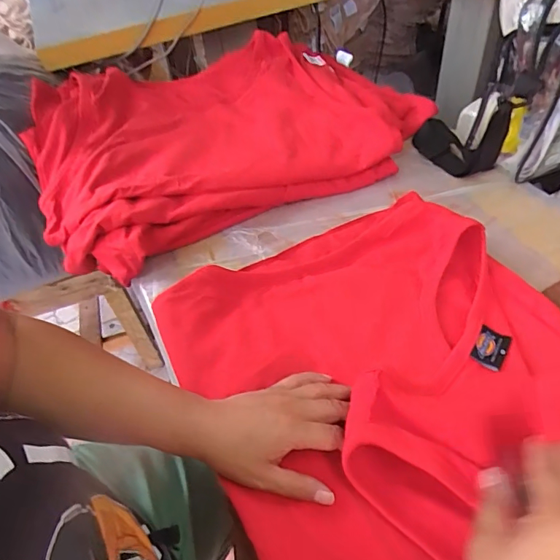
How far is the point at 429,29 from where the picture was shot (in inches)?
63.59

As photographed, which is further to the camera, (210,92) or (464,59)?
(464,59)

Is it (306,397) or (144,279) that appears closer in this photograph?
(306,397)

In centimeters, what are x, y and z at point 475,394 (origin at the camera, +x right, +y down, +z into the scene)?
(16.8, 9.8, 39.2)

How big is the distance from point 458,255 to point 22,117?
627 millimetres

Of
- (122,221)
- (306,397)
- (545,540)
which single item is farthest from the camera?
(122,221)

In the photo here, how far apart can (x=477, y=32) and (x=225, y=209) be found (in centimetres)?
77.2

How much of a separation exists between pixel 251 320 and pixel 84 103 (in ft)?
1.433

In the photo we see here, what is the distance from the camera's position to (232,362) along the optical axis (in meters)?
0.439

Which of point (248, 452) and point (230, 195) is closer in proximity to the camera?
point (248, 452)

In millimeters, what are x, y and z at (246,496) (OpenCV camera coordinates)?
(-26, 169, 358)

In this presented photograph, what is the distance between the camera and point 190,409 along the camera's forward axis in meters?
0.375

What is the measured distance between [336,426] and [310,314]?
13.3cm

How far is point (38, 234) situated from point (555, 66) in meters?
0.704

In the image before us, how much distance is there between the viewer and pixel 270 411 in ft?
1.209

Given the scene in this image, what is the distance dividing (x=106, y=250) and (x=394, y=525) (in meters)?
0.407

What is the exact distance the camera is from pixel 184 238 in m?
0.562

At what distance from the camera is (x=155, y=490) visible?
50.0 centimetres

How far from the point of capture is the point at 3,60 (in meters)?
0.730

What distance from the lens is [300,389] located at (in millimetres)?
399

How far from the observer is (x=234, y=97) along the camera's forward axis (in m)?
0.753

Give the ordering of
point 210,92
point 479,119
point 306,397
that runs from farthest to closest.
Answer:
point 210,92
point 479,119
point 306,397

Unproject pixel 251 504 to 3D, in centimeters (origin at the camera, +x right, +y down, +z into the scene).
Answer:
(-2.2, 17.4, 35.5)
